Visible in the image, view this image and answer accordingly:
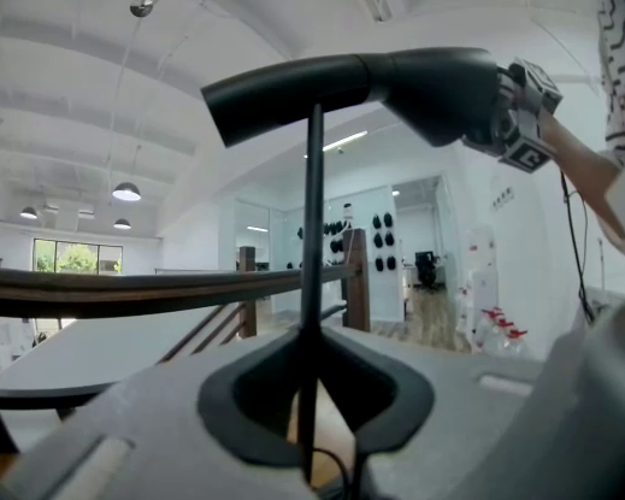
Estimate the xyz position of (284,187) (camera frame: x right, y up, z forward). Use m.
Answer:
(-0.724, 1.655, 4.585)

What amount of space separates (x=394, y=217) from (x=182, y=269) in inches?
197.86

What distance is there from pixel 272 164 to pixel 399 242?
243.3cm

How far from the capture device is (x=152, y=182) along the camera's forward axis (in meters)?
3.954

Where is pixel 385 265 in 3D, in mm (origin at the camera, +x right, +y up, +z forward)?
(1285, -281, 3081)

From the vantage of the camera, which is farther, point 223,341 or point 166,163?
point 166,163

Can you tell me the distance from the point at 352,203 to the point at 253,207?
230.9cm

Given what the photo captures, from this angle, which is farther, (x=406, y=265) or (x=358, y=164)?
(x=406, y=265)

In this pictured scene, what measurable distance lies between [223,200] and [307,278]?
142.49 inches

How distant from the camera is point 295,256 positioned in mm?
4268

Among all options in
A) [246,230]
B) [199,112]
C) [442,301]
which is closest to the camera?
[199,112]

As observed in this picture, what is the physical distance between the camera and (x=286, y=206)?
455.4 cm

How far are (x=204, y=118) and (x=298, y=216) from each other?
293.2 centimetres

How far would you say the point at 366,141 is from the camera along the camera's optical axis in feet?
10.894

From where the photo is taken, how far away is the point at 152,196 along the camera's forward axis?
15.565ft

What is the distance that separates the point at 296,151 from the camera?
1.761 m

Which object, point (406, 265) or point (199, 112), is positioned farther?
point (406, 265)

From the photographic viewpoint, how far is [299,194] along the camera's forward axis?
14.049 feet

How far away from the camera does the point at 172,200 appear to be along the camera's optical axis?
4365 mm

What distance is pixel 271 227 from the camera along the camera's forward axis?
4.262 m

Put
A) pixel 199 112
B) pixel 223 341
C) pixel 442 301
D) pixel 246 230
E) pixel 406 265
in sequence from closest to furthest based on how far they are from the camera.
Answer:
pixel 223 341, pixel 199 112, pixel 442 301, pixel 246 230, pixel 406 265

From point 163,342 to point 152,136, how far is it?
13.199 ft

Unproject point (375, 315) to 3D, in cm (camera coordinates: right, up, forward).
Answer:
(113.6, -118.6, 314.9)
